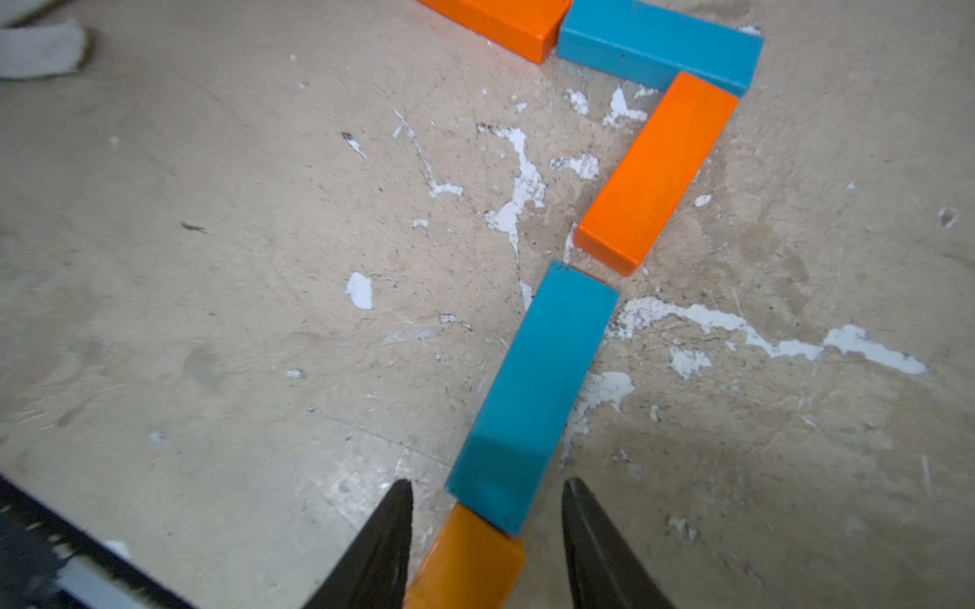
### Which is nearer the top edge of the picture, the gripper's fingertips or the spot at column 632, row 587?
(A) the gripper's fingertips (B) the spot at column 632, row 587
A

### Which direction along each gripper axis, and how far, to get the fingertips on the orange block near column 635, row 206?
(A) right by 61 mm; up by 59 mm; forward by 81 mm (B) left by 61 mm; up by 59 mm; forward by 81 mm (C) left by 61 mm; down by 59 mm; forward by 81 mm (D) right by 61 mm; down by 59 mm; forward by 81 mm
A

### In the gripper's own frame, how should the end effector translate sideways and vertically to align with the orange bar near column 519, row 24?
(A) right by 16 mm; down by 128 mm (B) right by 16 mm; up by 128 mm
B

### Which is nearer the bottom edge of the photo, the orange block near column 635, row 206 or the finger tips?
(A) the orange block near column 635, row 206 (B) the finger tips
B

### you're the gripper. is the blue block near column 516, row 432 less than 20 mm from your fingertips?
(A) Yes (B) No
B

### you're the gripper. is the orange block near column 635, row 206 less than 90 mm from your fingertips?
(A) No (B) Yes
A

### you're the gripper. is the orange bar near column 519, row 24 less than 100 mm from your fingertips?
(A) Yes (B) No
B

